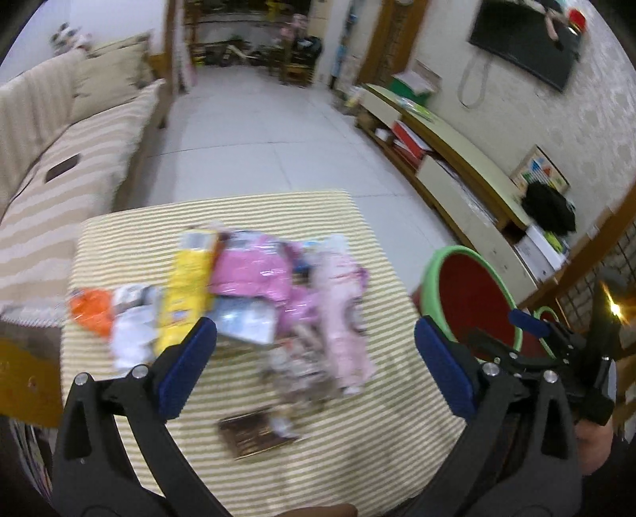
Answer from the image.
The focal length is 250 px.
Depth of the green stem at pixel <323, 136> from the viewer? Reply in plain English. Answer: No green stem in view, so I can't say.
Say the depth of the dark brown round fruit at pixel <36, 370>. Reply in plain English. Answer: I can't spot any dark brown round fruit.
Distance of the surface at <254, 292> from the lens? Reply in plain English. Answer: That's 23.4 centimeters.
